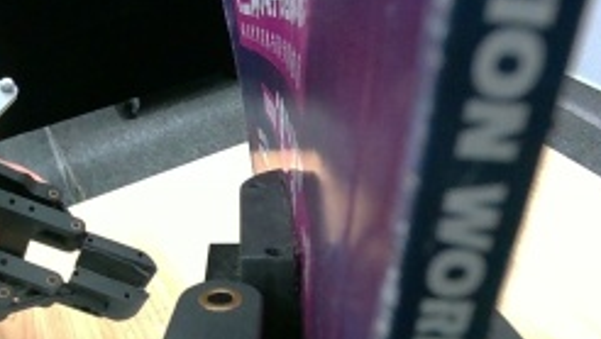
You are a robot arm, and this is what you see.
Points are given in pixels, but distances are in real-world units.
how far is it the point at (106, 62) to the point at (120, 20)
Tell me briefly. 0.12m or so.
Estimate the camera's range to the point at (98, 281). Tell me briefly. Depth: 0.25m.
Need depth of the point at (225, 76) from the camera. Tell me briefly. Estimated at 1.83m.
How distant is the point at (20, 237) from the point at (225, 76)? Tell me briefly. The distance is about 1.61m.
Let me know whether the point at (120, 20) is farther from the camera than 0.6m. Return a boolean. True
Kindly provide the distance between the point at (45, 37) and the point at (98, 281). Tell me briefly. Looks like 1.19m.
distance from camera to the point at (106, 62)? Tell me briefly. Depth: 1.37m.
